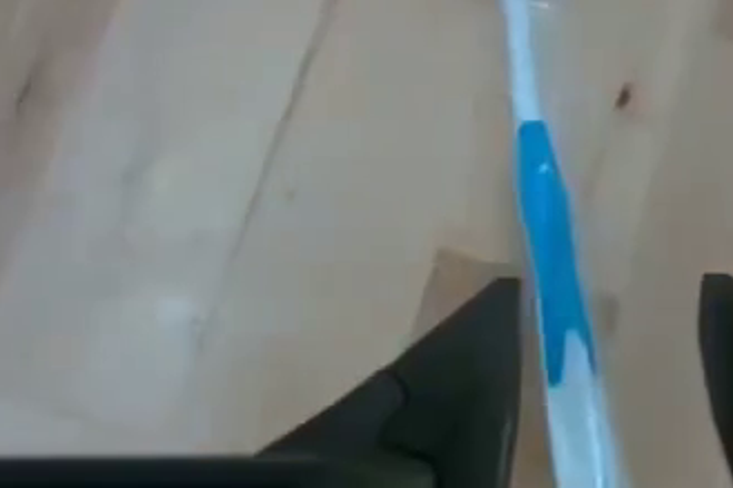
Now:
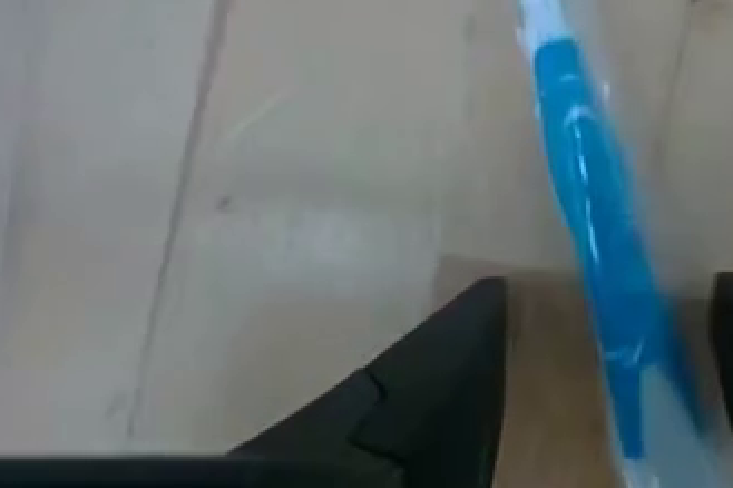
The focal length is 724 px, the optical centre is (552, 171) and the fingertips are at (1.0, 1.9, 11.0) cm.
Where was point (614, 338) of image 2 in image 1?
[545, 310]
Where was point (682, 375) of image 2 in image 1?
[588, 338]
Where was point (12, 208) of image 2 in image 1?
[130, 178]
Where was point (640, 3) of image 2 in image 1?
[587, 107]
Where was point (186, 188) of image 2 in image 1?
[266, 177]
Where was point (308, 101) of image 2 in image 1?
[360, 133]
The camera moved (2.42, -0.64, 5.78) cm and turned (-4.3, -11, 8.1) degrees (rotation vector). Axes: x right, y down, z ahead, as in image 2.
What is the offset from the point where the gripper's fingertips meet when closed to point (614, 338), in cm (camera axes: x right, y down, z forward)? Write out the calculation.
Match in image 1: (545, 310)
Lens distortion: small
Without the rotation = (545, 310) rotated by (4.3, 11, -8.1) degrees = (701, 246)
Shift in y = 246 - 338 = -92 px
Pixels from centre = 246 - 171 = 75 px
Depth = (focal length * move down - pixels from centre * move ahead) / shift = (724 * (-0.64) - 75 * 5.78) / (-92) = (-463.36 - 433.5) / (-92) = -896.86 / (-92) = 9.7 cm
Right of the camera = (x - centre x) * depth / focal length = (614 - 552) * 9.7 / 724 = 0.8 cm
Down from the camera = (y - centre y) * depth / focal length = (338 - 171) * 9.7 / 724 = 2.2 cm
Offset = (right, down, depth) - fingertips = (0.8, 2.2, 9.7) - (1.0, 1.9, 11.0) = (-0.2, 0.3, -1.3) cm
Would closing now pinch that exact spot? yes
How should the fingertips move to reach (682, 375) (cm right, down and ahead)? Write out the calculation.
Match in image 1: (588, 338)
Lens distortion: small
Without the rotation = (588, 338) rotated by (4.3, 11, -8.1) degrees = (749, 269)
Shift in y = 269 - 375 = -106 px
Pixels from centre = 269 - 171 = 98 px
Depth = (focal length * move down - pixels from centre * move ahead) / shift = (724 * (-0.64) - 98 * 5.78) / (-106) = (-463.36 - 566.44) / (-106) = -1029.8 / (-106) = 9.7 cm
Right of the camera = (x - centre x) * depth / focal length = (682 - 552) * 9.7 / 724 = 1.7 cm
Down from the camera = (y - centre y) * depth / focal length = (375 - 171) * 9.7 / 724 = 2.7 cm
Offset = (right, down, depth) - fingertips = (1.7, 2.7, 9.7) - (1.0, 1.9, 11.0) = (0.7, 0.8, -1.3) cm
Would closing now pinch that exact spot? yes
